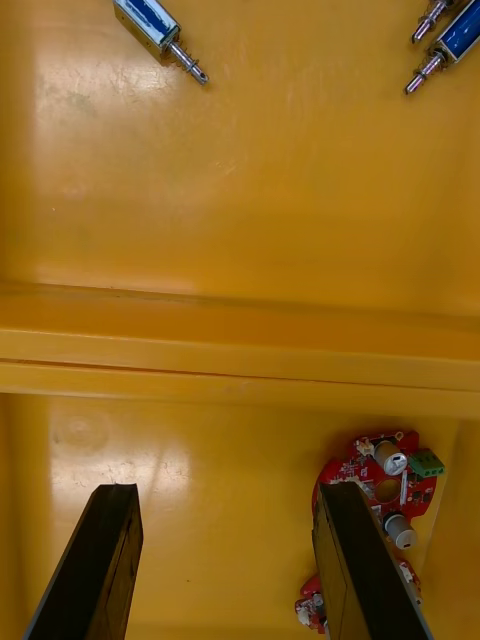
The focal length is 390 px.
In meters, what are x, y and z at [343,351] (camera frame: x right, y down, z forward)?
(0.051, 0.019, 0.178)

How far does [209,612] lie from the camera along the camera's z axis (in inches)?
11.79

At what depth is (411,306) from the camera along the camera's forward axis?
0.781 feet

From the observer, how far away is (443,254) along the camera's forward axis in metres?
0.230

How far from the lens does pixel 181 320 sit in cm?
20.0

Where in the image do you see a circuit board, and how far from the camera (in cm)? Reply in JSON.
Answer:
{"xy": [385, 486], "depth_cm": 26.7}

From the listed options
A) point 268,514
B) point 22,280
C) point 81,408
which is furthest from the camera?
point 268,514

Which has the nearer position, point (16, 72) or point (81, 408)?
point (16, 72)

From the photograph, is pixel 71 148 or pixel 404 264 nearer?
pixel 71 148

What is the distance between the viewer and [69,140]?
0.689 ft

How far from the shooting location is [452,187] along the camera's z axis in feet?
0.720

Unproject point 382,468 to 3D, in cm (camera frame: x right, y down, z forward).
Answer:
(9.5, 9.9, 24.4)

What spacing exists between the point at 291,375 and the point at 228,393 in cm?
3.0

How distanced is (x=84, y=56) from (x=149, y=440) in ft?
0.739

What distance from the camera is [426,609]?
29.5 centimetres

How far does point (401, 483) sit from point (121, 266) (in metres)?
0.234

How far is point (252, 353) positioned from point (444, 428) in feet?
0.563

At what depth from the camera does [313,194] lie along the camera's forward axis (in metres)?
0.220
